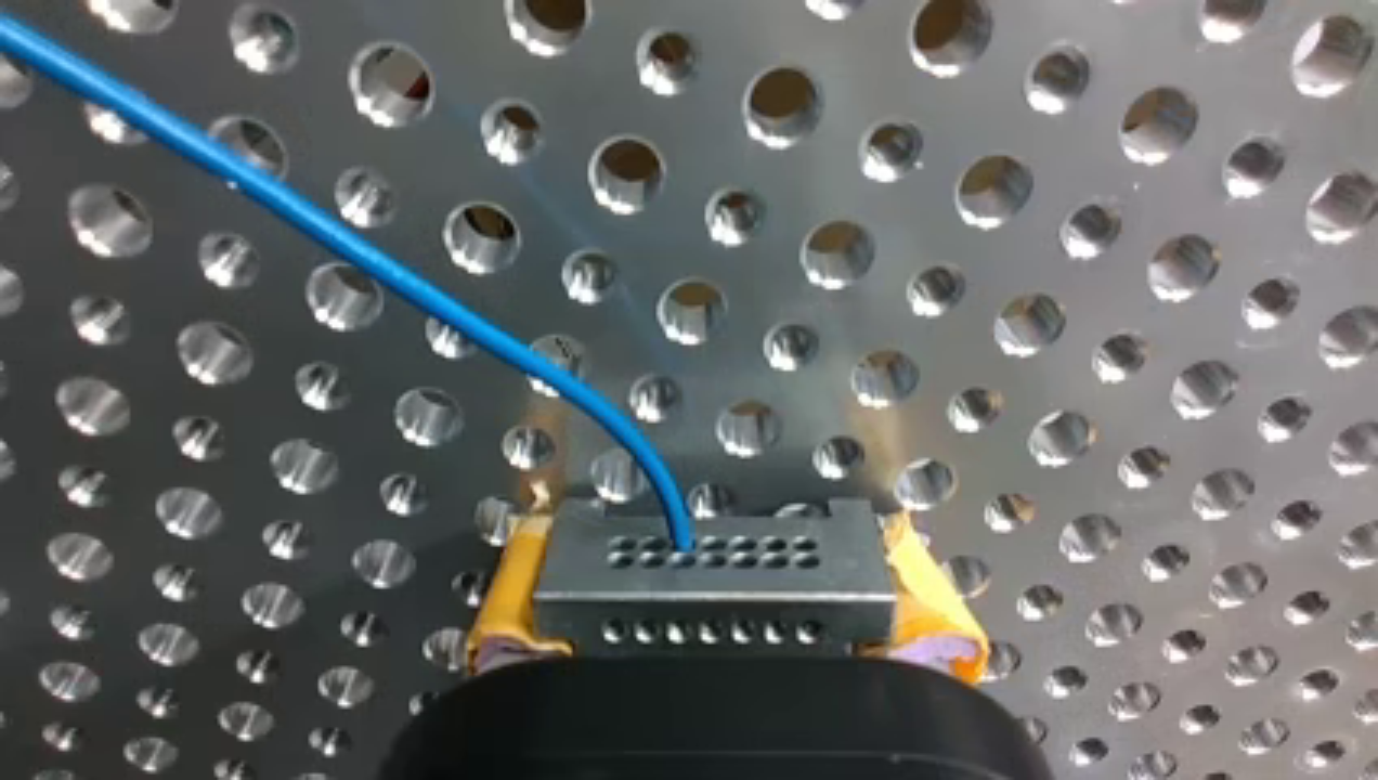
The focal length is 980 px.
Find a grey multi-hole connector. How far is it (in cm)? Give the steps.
Position in the image: (781, 593)
Endpoints: (541, 578), (888, 578)
Size in pixels = 888 - 541 = 347 px
Real size ≈ 4.0 cm
Distance = focal length · real size / size in pixels = 980 · 4.0 / 347 = 11.3 cm
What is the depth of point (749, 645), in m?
0.113
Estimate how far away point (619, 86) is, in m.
0.113
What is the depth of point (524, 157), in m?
0.118
